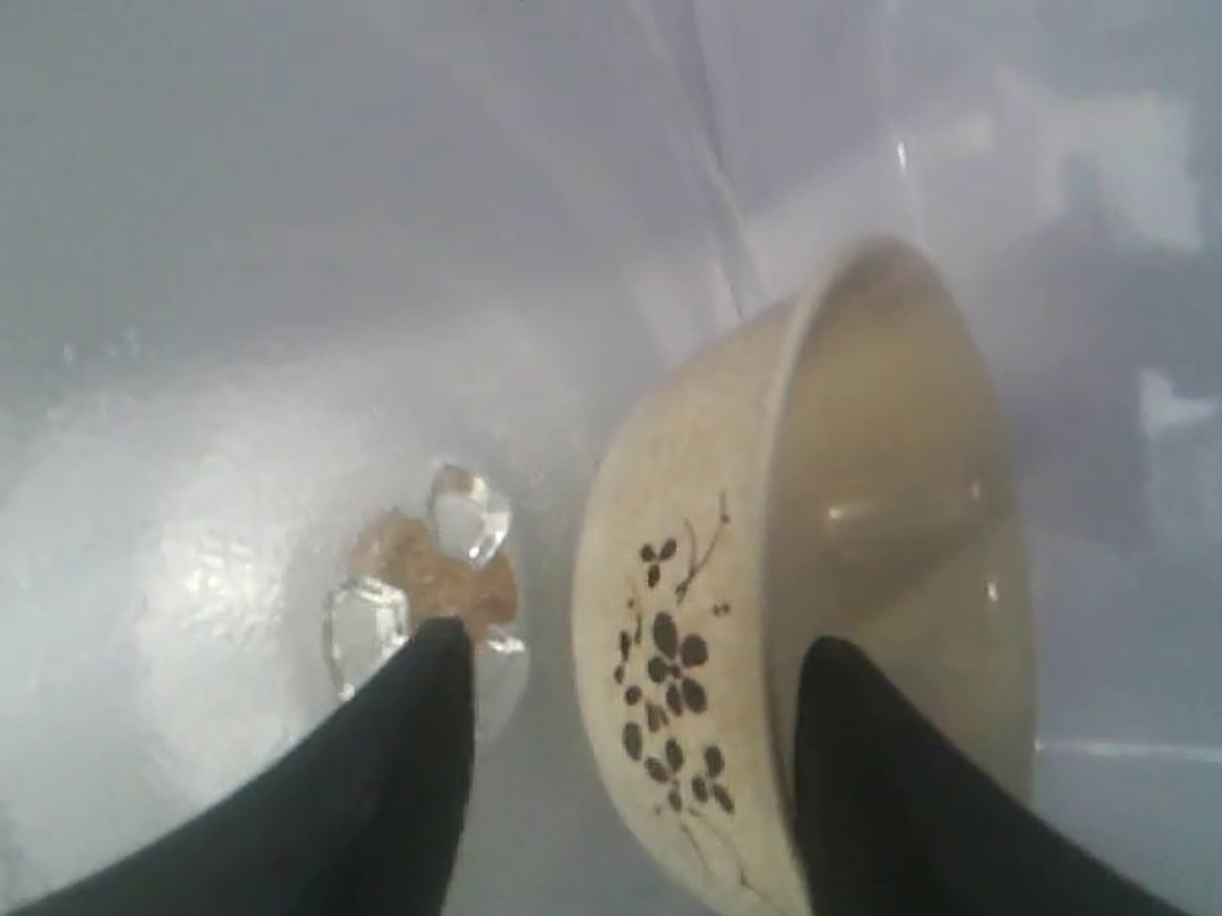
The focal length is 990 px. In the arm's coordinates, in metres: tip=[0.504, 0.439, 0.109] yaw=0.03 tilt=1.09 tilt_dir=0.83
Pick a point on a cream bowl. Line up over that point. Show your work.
Cream bowl: pixel (886, 504)
Going straight down, the gripper lands at: (636, 706)
Offset right in the picture ≈ 0.085 m
Offset up in the picture ≈ 0.045 m
Picture right, in the arm's axes = (cos(yaw), sin(yaw)) = (cos(0.03), sin(0.03)) = (1.000, 0.030)
Picture up, in the arm's axes = (-sin(yaw), cos(yaw)) = (-0.030, 1.000)
Move = offset right × picture right + offset up × picture up = 0.085 × (1.000, 0.030) + 0.045 × (-0.030, 1.000) = (0.084, 0.048) m
New position = tip + move = (0.504, 0.439) + (0.084, 0.048) = (0.588, 0.487) m
Length of the move = √(0.084² + 0.048²) = 0.097 m
Lined up already (within 0.02 m)? 0.097 ≥ 0.02, so no
